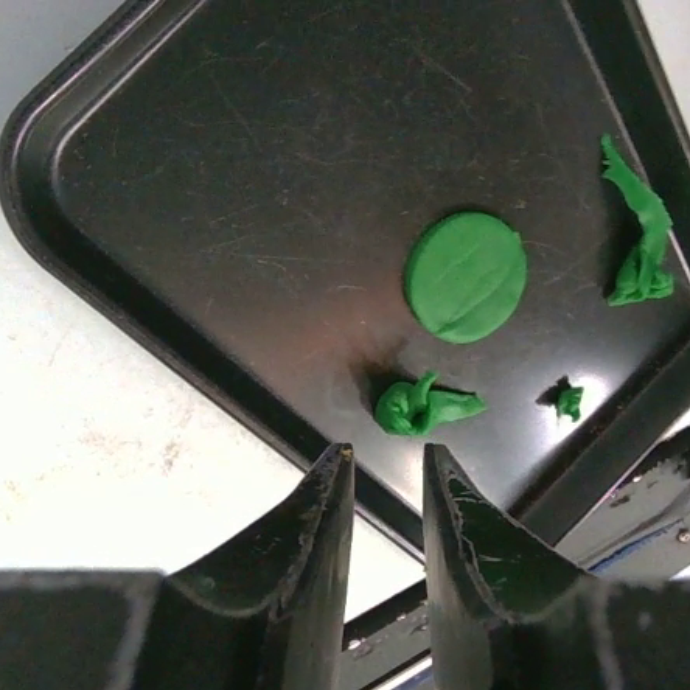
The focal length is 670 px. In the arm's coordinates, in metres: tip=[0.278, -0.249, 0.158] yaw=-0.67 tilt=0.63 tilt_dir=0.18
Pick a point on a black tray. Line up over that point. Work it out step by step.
Black tray: pixel (243, 148)
Spot straight below the gripper: (229, 280)
Gap right in the image ~ 0.010 m
Gap up in the image ~ 0.051 m
Image right, in the arm's axes = (cos(yaw), sin(yaw)) = (cos(-0.67), sin(-0.67)) = (0.784, -0.621)
Image up, in the arm's axes = (-sin(yaw), cos(yaw)) = (0.621, 0.784)
Move = gap right * image right + gap up * image up = 0.010 * (0.784, -0.621) + 0.051 * (0.621, 0.784) = (0.040, 0.034) m
Target = tip + move = (0.278, -0.249) + (0.040, 0.034) = (0.318, -0.215) m
Distance to move = sqrt(0.040**2 + 0.034**2) = 0.052 m
Already lined up (within 0.02 m)? 0.052 >= 0.02, so no
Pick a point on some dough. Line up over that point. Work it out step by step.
Dough: pixel (466, 268)
Spot straight below the gripper: (229, 280)
Gap right in the image ~ 0.110 m
Gap up in the image ~ -0.007 m
Image right, in the arm's axes = (cos(yaw), sin(yaw)) = (cos(-0.67), sin(-0.67)) = (0.784, -0.621)
Image up, in the arm's axes = (-sin(yaw), cos(yaw)) = (0.621, 0.784)
Move = gap right * image right + gap up * image up = 0.110 * (0.784, -0.621) + (-0.007) * (0.621, 0.784) = (0.082, -0.074) m
Target = tip + move = (0.278, -0.249) + (0.082, -0.074) = (0.360, -0.323) m
Distance to move = sqrt(0.082**2 + (-0.074)**2) = 0.110 m
Already lined up (within 0.02 m)? 0.110 >= 0.02, so no
